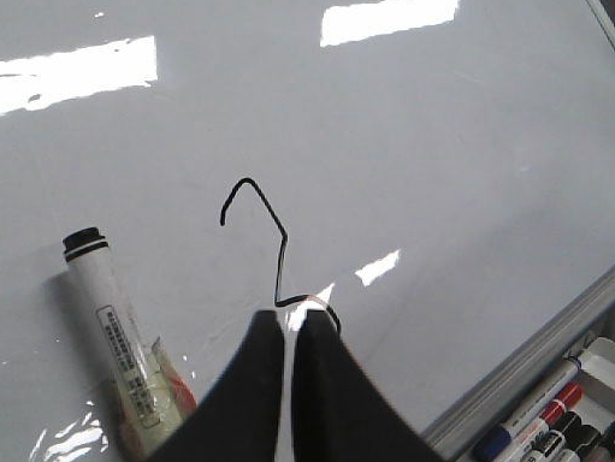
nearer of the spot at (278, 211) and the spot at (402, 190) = The spot at (278, 211)
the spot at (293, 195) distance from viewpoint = 295mm
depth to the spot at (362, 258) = 311mm
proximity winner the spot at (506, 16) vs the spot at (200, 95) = The spot at (200, 95)
